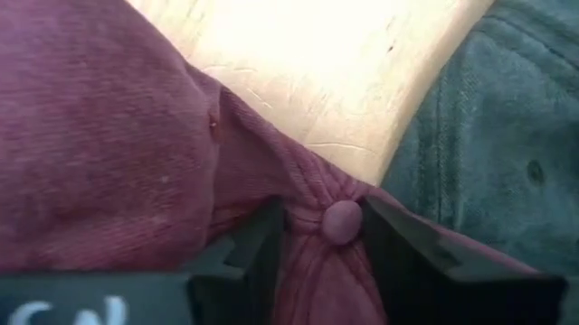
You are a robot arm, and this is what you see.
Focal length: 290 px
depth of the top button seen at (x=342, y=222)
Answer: 4.1 inches
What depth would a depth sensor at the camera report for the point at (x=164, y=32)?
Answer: 3.6 inches
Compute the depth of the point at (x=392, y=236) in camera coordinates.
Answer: 3.0 inches
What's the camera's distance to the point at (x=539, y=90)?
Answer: 4.1 inches
